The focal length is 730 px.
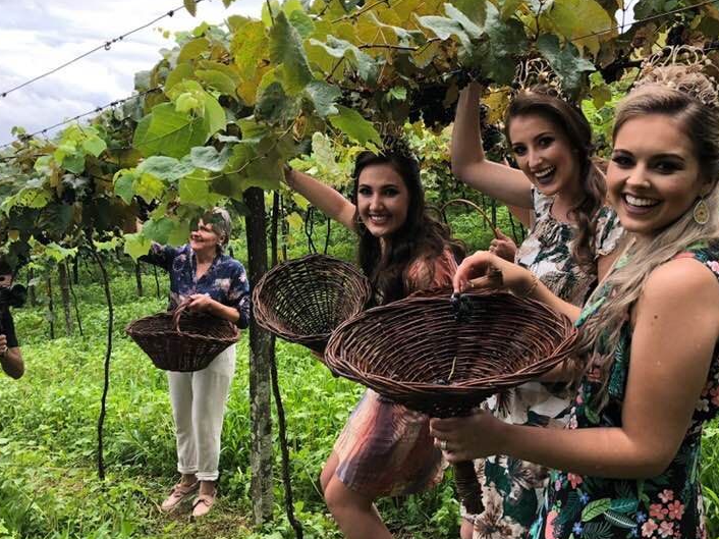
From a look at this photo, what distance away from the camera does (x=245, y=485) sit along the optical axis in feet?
13.9

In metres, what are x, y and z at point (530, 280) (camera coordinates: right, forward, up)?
(0.41, 1.75, -0.03)

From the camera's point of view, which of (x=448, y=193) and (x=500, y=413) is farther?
(x=448, y=193)

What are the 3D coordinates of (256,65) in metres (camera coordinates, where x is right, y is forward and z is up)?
(-0.25, 1.82, 0.50)

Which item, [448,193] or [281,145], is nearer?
[281,145]

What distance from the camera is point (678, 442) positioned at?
121cm

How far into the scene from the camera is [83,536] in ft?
12.1

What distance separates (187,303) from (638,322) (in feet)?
9.16

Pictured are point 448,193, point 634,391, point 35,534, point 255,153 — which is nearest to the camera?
point 634,391

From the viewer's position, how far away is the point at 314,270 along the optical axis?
2.71m

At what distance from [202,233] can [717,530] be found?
301cm

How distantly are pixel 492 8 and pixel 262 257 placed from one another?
1.91m

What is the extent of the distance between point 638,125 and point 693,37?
2.80 feet

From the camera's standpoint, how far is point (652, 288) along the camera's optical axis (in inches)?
47.2

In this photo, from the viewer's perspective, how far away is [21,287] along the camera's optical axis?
356 cm

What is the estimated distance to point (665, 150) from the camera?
4.14 ft

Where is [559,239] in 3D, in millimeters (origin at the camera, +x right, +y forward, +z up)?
(556, 1997, 82)

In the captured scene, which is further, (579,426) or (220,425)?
(220,425)

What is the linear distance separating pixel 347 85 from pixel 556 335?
1023 mm

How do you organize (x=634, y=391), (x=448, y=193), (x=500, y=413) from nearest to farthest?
(x=634, y=391) → (x=500, y=413) → (x=448, y=193)

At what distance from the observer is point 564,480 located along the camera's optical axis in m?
1.41

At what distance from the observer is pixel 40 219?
13.1ft

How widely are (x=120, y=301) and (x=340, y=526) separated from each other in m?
16.2
